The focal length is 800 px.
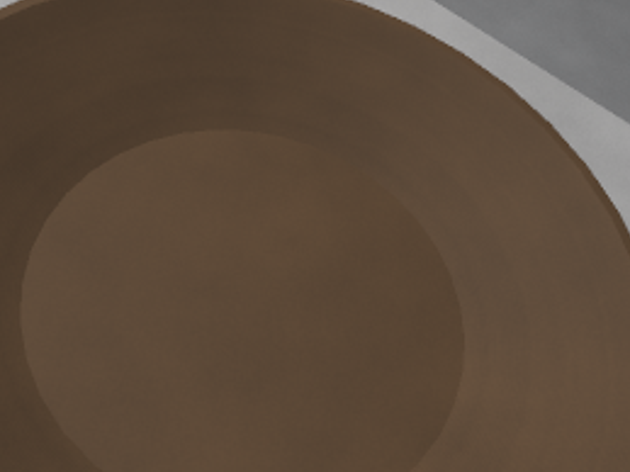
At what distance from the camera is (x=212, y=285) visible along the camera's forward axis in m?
0.18

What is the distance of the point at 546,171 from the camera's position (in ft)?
0.65

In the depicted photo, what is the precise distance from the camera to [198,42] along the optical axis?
0.20m

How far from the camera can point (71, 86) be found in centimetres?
18.7

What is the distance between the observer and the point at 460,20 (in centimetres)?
26.0

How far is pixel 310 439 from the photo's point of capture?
0.528 feet

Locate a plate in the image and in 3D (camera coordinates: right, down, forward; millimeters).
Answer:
(212, 336), at (-22, 21, 169)

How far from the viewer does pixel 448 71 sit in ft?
0.69

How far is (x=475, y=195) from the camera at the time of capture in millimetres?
201
